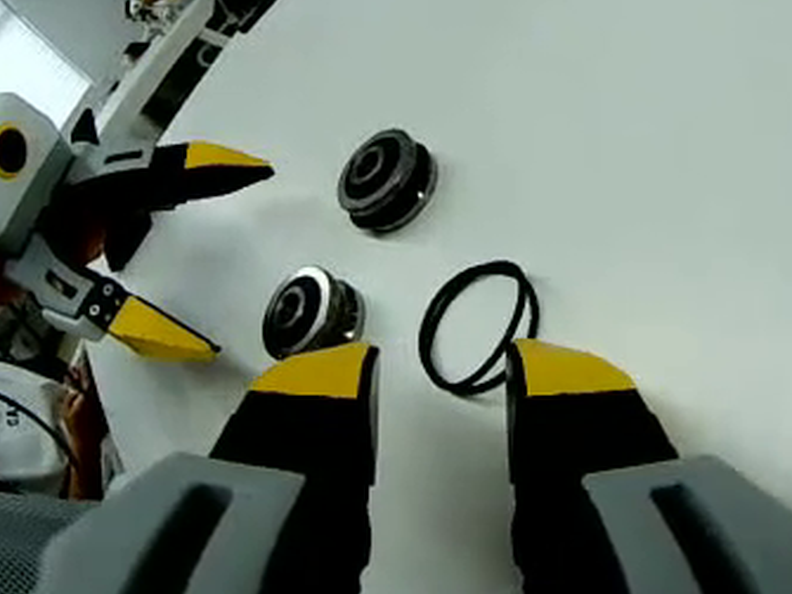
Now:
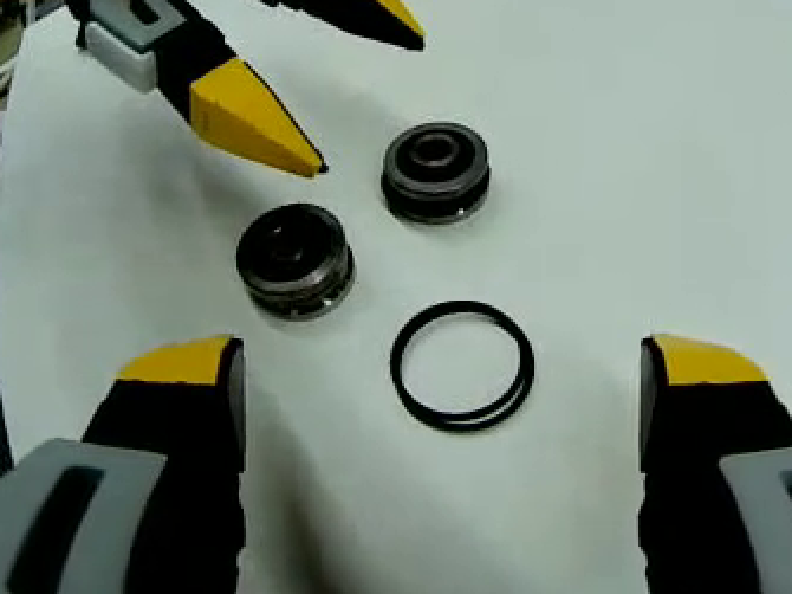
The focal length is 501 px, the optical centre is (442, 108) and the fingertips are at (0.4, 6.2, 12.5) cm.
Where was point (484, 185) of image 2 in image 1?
[425, 165]
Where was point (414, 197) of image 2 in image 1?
[371, 211]
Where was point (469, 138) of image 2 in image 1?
[390, 137]
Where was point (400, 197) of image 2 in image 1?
[363, 218]
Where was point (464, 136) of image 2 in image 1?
[386, 138]
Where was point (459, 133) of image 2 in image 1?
[382, 138]
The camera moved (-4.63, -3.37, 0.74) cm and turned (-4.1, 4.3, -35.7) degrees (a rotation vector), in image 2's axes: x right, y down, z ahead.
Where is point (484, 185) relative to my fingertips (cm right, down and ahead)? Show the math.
In image 1: (425, 165)
Lens distortion: small
Corrected for the turn = (425, 165) rotated by (4.1, -4.3, 35.7) degrees = (370, 99)
Disparity in x = 370 − 484 = -114 px
Pixels from centre = 370 − 442 = -72 px
Depth = (focal length × move right − pixels from centre × move ahead) ÷ disparity = (501 × (-4.63) − (-72) × 0.74) ÷ (-114) = (-2319.63 − (-53.28)) ÷ (-114) = -2266.35 ÷ (-114) = 19.9 cm
Right of the camera = (x − centre x) × depth ÷ focal length = (484 − 442) × 19.9 ÷ 501 = 1.7 cm
Down from the camera = (y − centre y) × depth ÷ focal length = (185 − 108) × 19.9 ÷ 501 = 3.1 cm
Offset = (right, down, depth) − fingertips = (1.7, 3.1, 19.9) − (0.4, 6.2, 12.5) = (1.3, -3.1, 7.4) cm
Would closing now pinch that exact spot? no
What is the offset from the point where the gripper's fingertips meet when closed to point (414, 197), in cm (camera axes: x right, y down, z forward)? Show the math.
In image 1: (371, 211)
Lens distortion: small
Corrected for the turn = (371, 211) rotated by (4.1, -4.3, 35.7) degrees = (299, 105)
Disparity in x = 299 − 414 = -115 px
Pixels from centre = 299 − 442 = -143 px
Depth = (focal length × move right − pixels from centre × move ahead) ÷ disparity = (501 × (-4.63) − (-143) × 0.74) ÷ (-115) = (-2319.63 − (-105.82)) ÷ (-115) = -2213.81 ÷ (-115) = 19.3 cm
Right of the camera = (x − centre x) × depth ÷ focal length = (414 − 442) × 19.3 ÷ 501 = -1.1 cm
Down from the camera = (y − centre y) × depth ÷ focal length = (197 − 108) × 19.3 ÷ 501 = 3.4 cm
Offset = (right, down, depth) − fingertips = (-1.1, 3.4, 19.3) − (0.4, 6.2, 12.5) = (-1.5, -2.8, 6.8) cm
Would closing now pinch that exact spot? no
